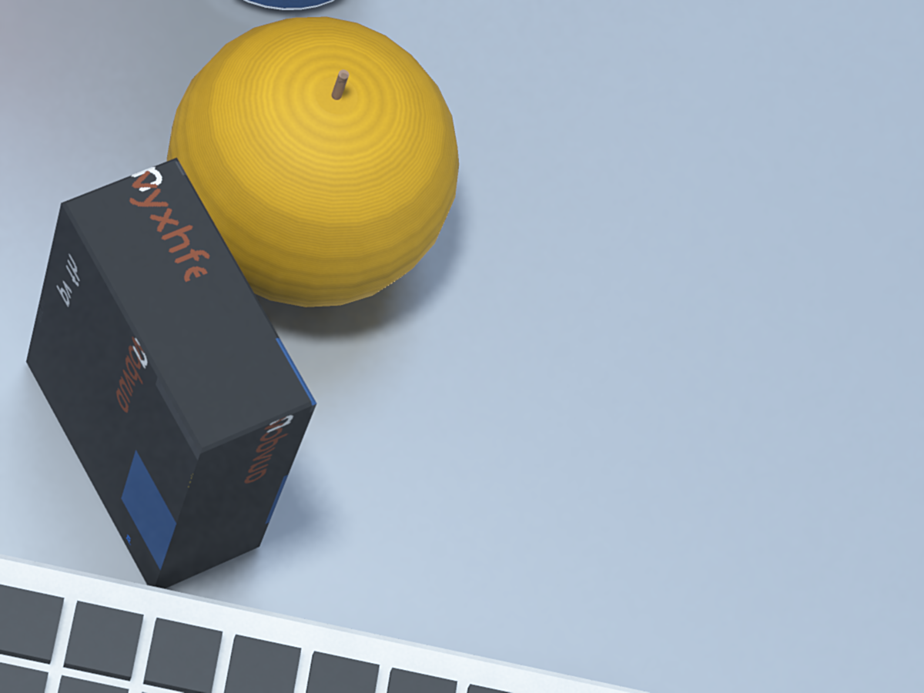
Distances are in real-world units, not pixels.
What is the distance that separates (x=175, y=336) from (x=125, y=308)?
1.3cm

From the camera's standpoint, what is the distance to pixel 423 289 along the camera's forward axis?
2.954 ft

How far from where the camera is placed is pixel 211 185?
845 mm

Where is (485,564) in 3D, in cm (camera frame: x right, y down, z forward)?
(0.6, 5.4, 87.0)

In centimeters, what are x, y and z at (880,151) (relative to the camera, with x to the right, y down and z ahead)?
(11.2, -5.2, 94.7)

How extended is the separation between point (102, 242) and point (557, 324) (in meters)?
0.15

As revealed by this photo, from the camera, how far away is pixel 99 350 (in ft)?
2.66

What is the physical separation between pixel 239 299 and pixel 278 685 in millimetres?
97

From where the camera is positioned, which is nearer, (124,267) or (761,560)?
(124,267)

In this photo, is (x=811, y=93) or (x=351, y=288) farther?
(x=811, y=93)

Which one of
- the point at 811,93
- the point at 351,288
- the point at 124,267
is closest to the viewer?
the point at 124,267

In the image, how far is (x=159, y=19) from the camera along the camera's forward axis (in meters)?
0.92

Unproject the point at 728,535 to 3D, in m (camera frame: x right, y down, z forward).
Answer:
(0.067, 0.048, 0.887)

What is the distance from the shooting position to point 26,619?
82.1cm

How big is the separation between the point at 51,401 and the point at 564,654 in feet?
0.46

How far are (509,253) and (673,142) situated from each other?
0.06m

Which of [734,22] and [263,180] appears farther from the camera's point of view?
[734,22]

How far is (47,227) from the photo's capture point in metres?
0.89

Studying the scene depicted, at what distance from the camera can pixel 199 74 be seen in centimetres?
86.1

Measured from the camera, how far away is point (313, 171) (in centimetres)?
83.7

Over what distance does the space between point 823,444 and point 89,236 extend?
0.21 meters

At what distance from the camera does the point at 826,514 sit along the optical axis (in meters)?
0.90

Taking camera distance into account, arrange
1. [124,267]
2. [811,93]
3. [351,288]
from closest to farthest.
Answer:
[124,267], [351,288], [811,93]
